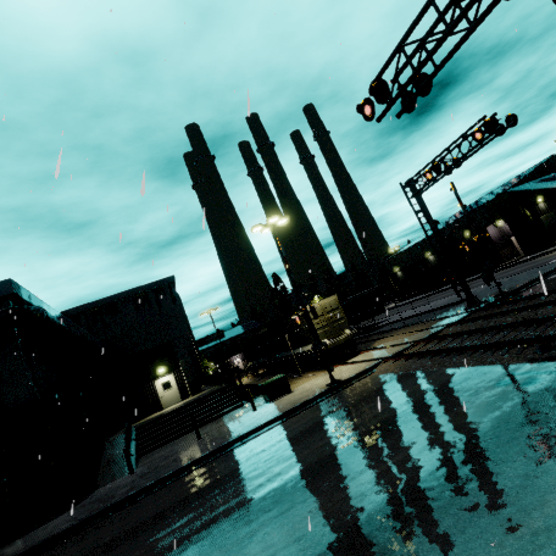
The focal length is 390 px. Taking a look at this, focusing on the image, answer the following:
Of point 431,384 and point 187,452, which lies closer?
point 431,384

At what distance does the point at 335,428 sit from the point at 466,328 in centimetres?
973

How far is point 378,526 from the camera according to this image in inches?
258

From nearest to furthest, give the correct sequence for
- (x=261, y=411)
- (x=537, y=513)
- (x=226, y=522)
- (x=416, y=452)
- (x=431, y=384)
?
(x=537, y=513), (x=416, y=452), (x=226, y=522), (x=431, y=384), (x=261, y=411)

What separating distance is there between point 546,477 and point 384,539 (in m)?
2.50

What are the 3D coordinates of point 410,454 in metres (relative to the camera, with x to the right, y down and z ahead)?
(2.82, 3.65, 8.50)

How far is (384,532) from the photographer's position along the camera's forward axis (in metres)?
6.31

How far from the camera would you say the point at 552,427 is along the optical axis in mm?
6815

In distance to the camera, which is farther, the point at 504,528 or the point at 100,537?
the point at 100,537

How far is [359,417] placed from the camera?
1285 cm

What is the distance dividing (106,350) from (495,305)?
38575mm

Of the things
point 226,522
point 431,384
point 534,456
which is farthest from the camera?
point 431,384

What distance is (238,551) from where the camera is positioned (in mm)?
7987

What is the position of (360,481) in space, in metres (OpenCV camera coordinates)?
(1.73, 4.10, 8.41)

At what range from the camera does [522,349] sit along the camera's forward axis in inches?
444

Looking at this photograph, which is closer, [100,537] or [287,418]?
[100,537]

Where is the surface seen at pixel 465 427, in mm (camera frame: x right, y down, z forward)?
(4032, 3143, 8480)

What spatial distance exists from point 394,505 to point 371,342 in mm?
22684

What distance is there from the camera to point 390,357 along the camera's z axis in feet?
62.1

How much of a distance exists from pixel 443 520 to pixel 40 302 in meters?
24.6

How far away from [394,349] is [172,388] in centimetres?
2062

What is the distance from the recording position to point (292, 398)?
2070 centimetres

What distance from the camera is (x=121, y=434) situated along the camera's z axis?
2681 cm
